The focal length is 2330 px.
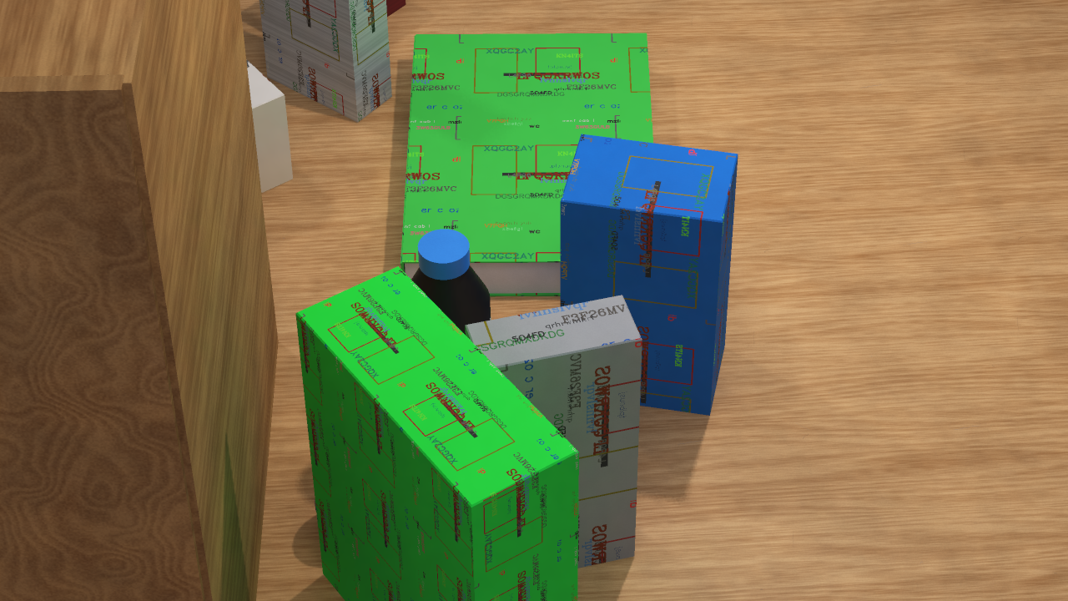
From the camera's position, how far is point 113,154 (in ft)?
3.094

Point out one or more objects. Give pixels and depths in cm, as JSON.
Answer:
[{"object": "book", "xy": [512, 142], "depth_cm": 159.1}]

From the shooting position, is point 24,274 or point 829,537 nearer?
point 24,274

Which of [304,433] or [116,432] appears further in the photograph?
[304,433]

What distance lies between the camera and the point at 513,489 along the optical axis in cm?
112.0

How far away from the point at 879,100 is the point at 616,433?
19.26 inches

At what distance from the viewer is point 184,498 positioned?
3.559 ft

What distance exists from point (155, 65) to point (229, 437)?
0.961 feet

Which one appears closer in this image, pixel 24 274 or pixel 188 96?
pixel 24 274

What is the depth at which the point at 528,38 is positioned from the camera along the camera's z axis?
1.677 metres

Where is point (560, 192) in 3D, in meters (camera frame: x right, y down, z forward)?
(0.018, -0.072, 1.552)

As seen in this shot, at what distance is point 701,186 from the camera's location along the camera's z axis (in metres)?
1.355

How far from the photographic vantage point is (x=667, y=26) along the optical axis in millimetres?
1738

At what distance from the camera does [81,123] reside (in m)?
0.932

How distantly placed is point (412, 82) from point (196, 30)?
20.66 inches

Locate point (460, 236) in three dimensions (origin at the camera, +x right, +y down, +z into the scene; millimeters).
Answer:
(-43, -37, 1356)

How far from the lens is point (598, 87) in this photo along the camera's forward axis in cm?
163.5

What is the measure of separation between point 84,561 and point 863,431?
0.527 m
